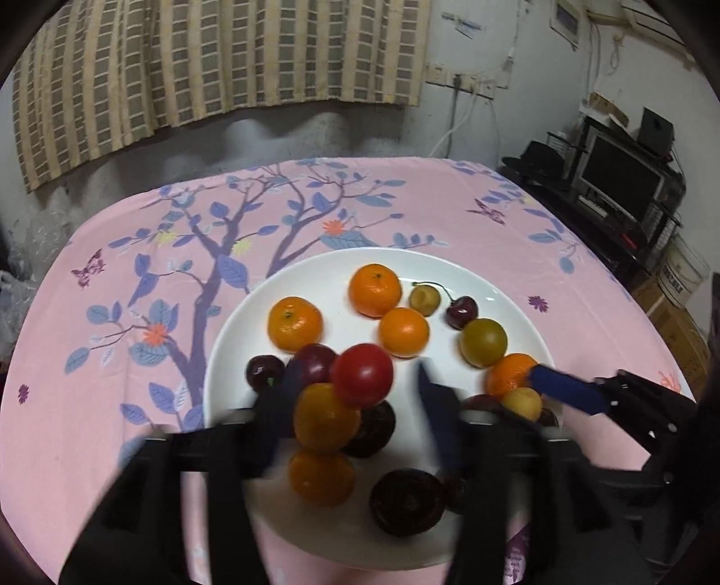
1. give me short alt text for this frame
Gripper above a plate of mixed fruit
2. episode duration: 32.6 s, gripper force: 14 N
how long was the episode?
32.6 s
3. Is the purple plum at (315,362) located more distant from the camera compared to the yellow-orange fruit at (325,422)? Yes or no?
Yes.
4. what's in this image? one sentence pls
A black gripper reaches over a white plate of assorted small fruits on a table with a pink, tree-patterned tablecloth.
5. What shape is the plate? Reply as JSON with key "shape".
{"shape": "round"}
